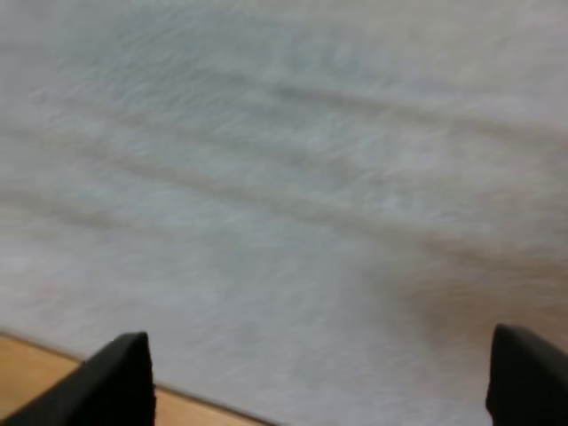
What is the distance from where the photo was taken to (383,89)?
32.7 cm

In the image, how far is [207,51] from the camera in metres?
0.365

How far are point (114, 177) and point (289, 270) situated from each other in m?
0.145

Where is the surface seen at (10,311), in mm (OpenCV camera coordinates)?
(-213, 68, 415)

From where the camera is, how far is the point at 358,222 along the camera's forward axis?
0.331 meters

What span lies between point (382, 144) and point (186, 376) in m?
0.201

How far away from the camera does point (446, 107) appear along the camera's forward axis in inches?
12.42

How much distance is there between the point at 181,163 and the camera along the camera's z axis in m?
0.370

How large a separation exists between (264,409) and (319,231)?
0.120 meters

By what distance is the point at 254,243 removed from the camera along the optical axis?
1.157 feet

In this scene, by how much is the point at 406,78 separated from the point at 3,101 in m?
0.305

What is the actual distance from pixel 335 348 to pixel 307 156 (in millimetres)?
121

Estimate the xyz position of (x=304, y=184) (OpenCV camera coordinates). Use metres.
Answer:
(0.009, -0.024, 0.342)

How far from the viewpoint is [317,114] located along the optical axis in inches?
13.38

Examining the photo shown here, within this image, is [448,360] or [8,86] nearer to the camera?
[448,360]

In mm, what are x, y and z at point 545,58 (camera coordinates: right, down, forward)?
(140, -90, 300)

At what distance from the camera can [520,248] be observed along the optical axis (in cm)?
30.2

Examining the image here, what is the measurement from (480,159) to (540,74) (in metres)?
0.055

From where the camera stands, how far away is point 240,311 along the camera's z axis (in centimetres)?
35.5

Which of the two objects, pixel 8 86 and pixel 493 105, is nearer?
pixel 493 105

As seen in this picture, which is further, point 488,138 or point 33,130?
point 33,130
